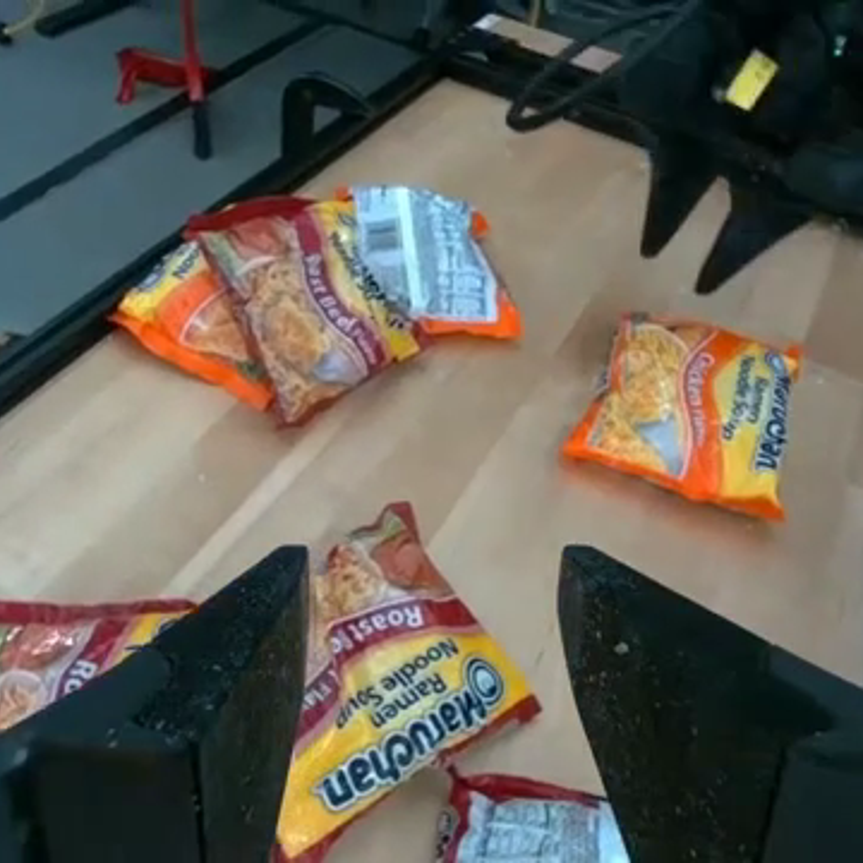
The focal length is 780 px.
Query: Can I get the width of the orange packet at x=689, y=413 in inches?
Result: 4.1 inches
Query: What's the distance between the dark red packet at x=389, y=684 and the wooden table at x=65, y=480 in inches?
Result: 8.2 inches
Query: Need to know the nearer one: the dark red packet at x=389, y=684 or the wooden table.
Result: The dark red packet
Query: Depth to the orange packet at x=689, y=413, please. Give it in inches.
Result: 17.6 inches
